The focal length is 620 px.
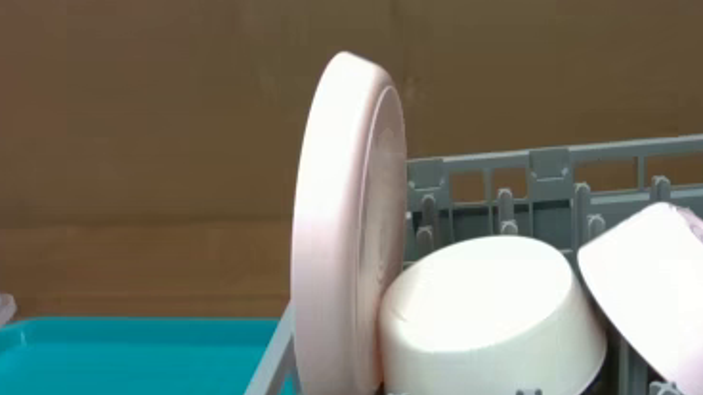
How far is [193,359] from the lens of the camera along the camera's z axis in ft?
1.492

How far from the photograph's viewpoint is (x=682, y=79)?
52.9 cm

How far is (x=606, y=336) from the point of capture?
11.31 inches

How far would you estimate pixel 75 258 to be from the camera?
685 mm

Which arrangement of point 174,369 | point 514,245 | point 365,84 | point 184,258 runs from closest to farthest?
point 365,84
point 514,245
point 174,369
point 184,258

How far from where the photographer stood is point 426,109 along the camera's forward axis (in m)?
0.612

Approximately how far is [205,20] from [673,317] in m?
0.533

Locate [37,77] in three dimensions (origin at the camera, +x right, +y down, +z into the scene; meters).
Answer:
(-0.339, -0.130, 0.729)

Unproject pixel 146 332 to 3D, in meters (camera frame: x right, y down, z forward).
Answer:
(-0.154, 0.104, 0.489)

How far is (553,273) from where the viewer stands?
0.937 feet

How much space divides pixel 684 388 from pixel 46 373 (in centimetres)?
43.3

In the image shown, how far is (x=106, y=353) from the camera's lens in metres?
0.485

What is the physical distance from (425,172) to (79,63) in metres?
0.428

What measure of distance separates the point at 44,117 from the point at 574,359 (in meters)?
0.677

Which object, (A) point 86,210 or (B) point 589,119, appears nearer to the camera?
(B) point 589,119

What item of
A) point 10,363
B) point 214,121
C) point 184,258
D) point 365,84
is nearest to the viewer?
point 365,84

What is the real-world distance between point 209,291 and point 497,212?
262mm

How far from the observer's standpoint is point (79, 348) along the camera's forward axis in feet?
1.635

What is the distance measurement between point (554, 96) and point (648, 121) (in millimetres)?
90

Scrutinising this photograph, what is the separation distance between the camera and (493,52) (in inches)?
22.48

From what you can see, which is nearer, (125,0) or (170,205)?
(125,0)

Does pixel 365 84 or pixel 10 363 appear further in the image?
pixel 10 363

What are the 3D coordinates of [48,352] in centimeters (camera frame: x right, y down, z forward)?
(-23.1, 12.0, 50.1)
